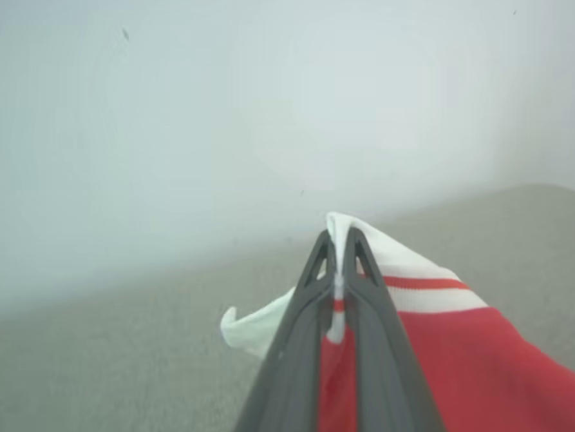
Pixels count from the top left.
Question: what is the distance from camera to point <513, 160> minus the distance to point <18, 202>
Answer: Roughly 22 cm.

Question: Work out how far point <355, 80> is from the camera's viewpoint.
Answer: Roughly 47 cm.

Question: distance point <18, 202> and point <513, 160>
Answer: Roughly 88 cm.

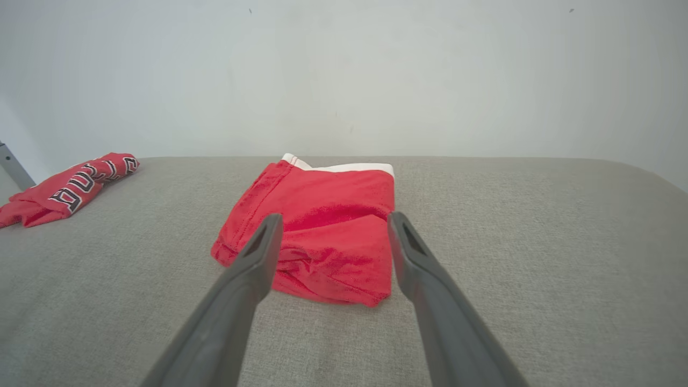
Question: what is the distance from camera to point <439, 183> minus the distance to point <473, 320>
Answer: Roughly 28 cm.

Question: Work out how far point <515, 171> is from the camera's viewpoint.
Answer: Roughly 36 cm.

Question: distance point <234, 100> and the garment at <322, 199>
Answer: Roughly 49 cm.

